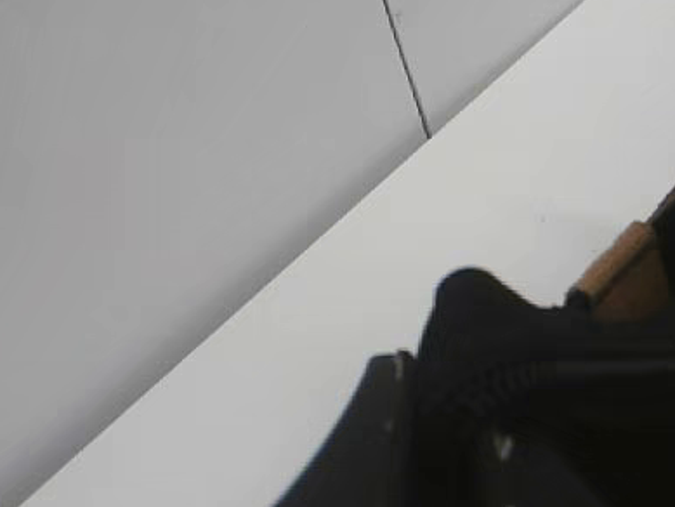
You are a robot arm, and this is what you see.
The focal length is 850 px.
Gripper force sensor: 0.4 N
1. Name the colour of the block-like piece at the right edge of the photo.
Brown
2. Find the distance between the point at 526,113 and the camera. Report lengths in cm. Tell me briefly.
The point at 526,113 is at a depth of 61.3 centimetres.
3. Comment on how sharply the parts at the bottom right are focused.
They are blurry and lack fine detail.
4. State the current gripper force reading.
The gripper force sensor reads 0.4 N.
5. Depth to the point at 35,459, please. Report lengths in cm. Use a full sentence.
The estimated depth of the point at 35,459 from the camera is 53.7 centimetres.
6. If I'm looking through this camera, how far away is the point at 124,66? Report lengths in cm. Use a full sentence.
Along the camera's viewing axis, the point at 124,66 is 49.3 centimetres out.
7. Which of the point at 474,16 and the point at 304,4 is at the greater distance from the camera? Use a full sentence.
Of the point at 474,16 and the point at 304,4, the more distant from the viewpoint is the point at 474,16.
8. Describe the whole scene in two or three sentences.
A plain white surface with a straight diagonal edge runs across the view, with a smooth grey area beyond it that is crossed by a thin dark line. Dark, blurry gripper parts fill the lower right, with a brown piece at the right edge.
